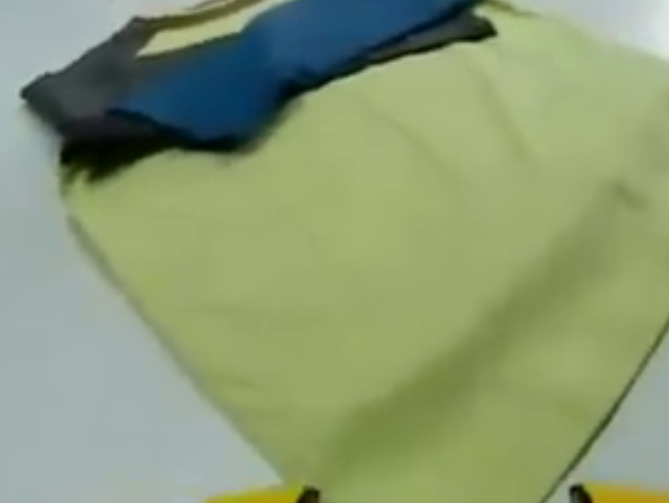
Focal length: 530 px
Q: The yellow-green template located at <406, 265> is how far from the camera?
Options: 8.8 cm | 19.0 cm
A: 19.0 cm
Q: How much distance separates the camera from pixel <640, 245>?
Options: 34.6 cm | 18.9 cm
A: 18.9 cm
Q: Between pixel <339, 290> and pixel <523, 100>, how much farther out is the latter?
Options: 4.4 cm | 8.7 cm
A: 8.7 cm
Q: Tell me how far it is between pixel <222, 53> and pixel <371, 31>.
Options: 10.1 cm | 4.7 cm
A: 10.1 cm
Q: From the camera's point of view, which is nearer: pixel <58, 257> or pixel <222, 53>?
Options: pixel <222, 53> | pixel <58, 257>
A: pixel <58, 257>
